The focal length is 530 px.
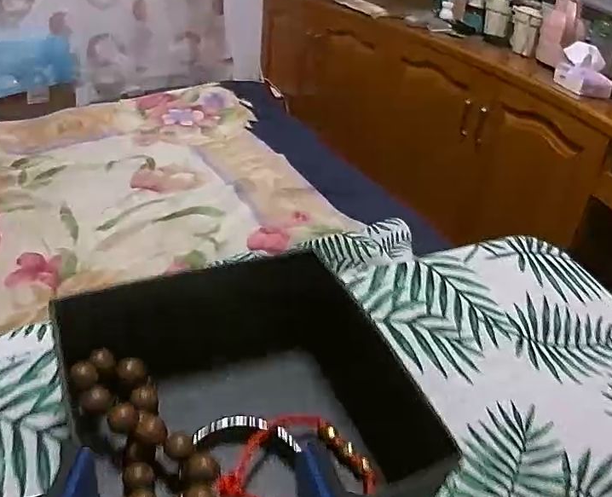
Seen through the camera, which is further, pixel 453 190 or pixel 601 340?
pixel 453 190

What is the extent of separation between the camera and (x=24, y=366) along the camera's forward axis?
237 mm

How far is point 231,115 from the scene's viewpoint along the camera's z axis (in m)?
1.290

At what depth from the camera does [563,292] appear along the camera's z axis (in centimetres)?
36.6

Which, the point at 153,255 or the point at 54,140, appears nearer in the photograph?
the point at 153,255

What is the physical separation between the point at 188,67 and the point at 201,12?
237 millimetres

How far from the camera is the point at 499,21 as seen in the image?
1553mm

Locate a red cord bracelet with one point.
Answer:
(259, 469)

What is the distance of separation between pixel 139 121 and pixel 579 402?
1.170 metres

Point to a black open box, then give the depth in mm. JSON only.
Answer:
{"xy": [370, 358], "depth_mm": 222}

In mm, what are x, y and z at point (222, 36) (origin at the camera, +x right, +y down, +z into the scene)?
(-302, -874, 2007)

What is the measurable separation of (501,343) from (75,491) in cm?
27.7

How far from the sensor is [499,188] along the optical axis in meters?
1.363

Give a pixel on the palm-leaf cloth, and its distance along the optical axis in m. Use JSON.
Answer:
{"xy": [540, 358], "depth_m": 0.304}

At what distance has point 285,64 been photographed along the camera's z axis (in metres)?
2.086

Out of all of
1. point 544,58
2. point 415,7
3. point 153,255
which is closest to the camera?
point 153,255

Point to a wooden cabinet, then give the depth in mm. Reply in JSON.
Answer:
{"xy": [455, 119], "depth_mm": 1436}

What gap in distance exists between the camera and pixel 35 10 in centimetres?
158.4

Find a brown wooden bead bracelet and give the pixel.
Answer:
(153, 426)

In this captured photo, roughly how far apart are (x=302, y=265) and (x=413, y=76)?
1425mm

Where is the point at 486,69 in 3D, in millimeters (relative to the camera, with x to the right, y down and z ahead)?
(500, -487, 1308)

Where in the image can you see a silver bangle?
[244, 423]

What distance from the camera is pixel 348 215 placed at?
968 millimetres
